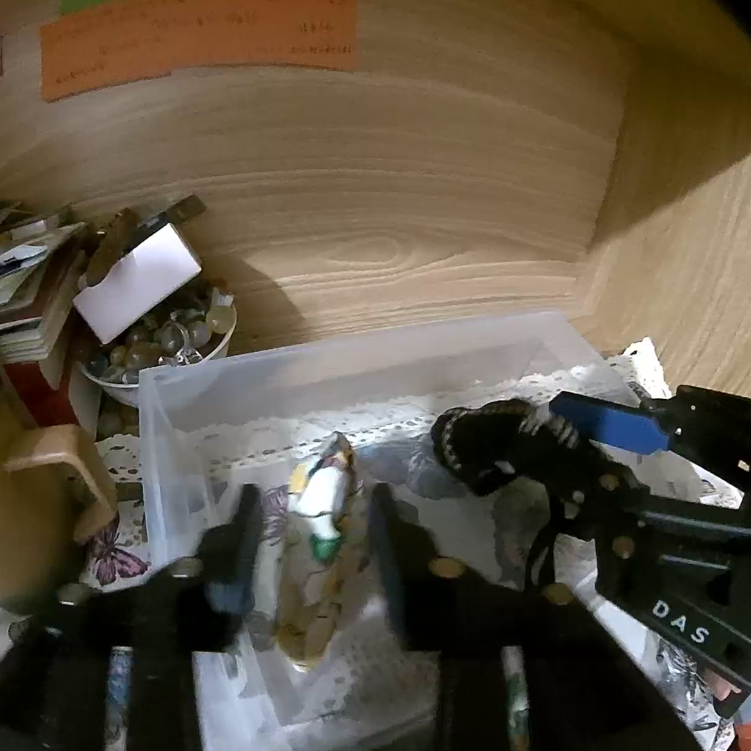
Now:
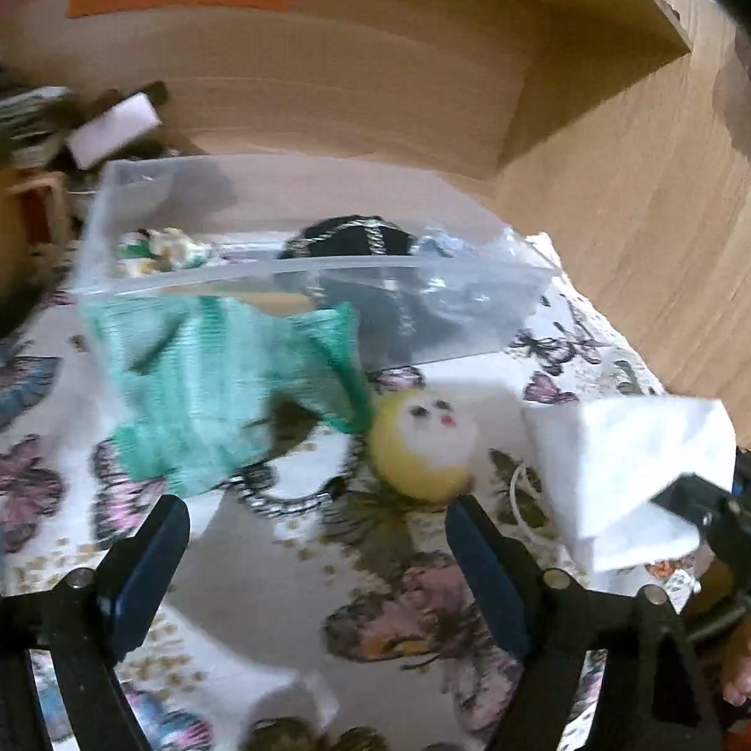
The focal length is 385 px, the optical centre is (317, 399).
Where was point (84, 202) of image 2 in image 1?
[120, 394]
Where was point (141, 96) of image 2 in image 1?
[168, 229]
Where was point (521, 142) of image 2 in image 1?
[617, 216]
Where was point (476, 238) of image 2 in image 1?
hidden
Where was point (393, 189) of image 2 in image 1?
[511, 338]
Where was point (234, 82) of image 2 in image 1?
[290, 178]
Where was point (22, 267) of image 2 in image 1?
[62, 525]
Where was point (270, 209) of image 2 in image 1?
[367, 387]
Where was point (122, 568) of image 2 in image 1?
on the gripper
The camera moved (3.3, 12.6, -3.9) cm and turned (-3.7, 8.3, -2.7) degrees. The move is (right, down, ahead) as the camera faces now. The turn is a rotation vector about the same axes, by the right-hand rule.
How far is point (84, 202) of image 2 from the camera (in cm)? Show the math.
Same point in image 1: (120, 394)
Lens distortion: too large to triangulate
Depth by eye ≈ 22.2 cm
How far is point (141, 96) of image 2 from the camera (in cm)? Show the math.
Same point in image 1: (168, 229)
Lens distortion: too large to triangulate
Depth by eye ≈ 20.0 cm
